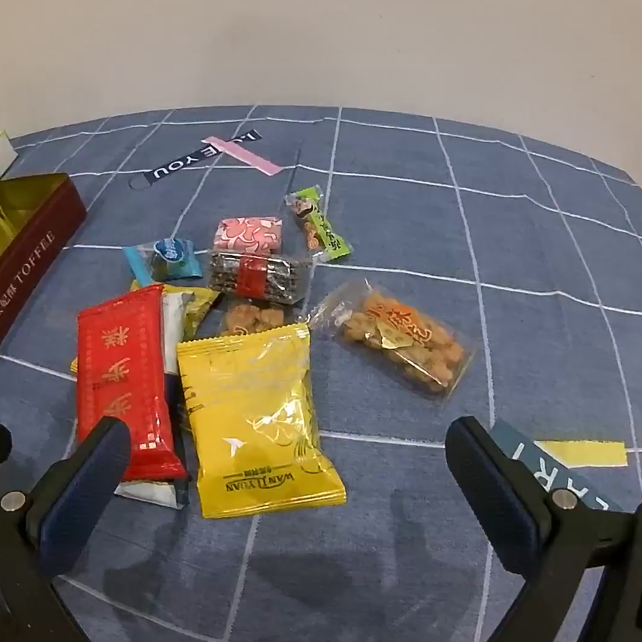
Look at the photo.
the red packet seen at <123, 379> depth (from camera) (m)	0.179
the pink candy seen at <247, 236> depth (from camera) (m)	0.261
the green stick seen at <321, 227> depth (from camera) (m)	0.279
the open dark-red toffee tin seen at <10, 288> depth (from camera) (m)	0.253
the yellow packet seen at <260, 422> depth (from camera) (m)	0.175
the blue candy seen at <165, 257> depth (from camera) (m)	0.258
